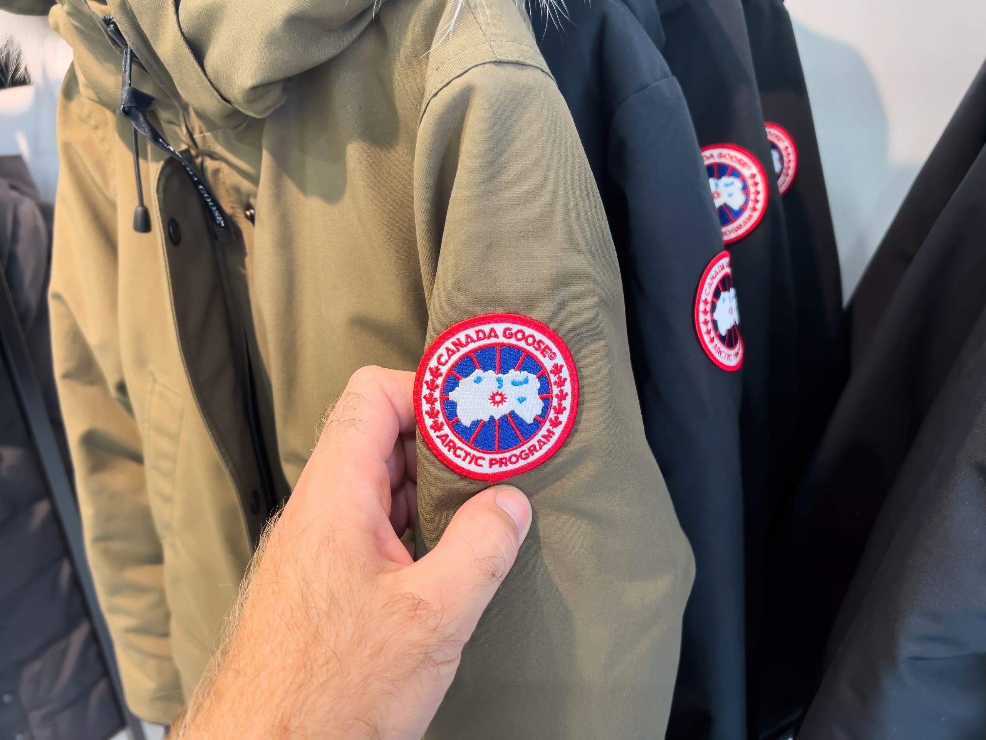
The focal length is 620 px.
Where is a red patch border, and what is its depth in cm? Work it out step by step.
Position in the image: (479, 323)
Edges: (428, 447), (560, 338)
Apparent span = √((560 − 428)² + (447 − 338)²) = 171 px
Actual span ≈ 7.5 cm
Distance from the camera = focal length × actual span ÷ apparent span = 620 × 7.5 ÷ 171 = 27.2 cm
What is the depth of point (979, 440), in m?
0.275
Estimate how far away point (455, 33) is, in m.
0.275
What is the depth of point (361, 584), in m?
0.276
